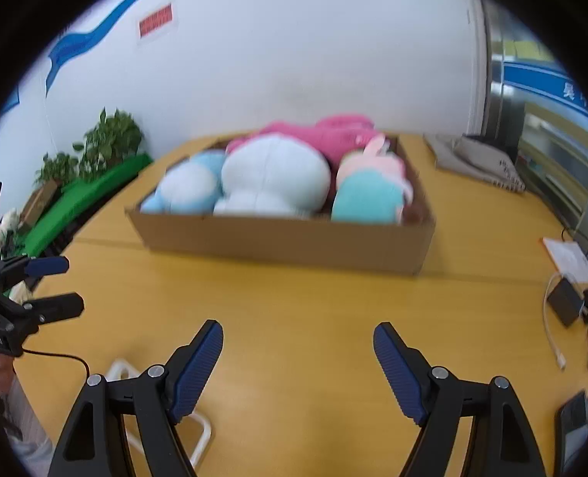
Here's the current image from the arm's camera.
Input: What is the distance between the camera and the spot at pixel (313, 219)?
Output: 9.8 inches
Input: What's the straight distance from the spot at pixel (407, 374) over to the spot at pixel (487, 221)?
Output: 17.8 inches
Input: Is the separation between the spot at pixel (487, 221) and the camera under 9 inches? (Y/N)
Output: N
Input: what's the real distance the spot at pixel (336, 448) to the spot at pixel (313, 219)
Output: 8.8 inches
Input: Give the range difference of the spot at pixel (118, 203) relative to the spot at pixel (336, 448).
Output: 17.6 inches
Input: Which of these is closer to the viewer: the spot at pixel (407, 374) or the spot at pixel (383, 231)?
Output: The spot at pixel (407, 374)
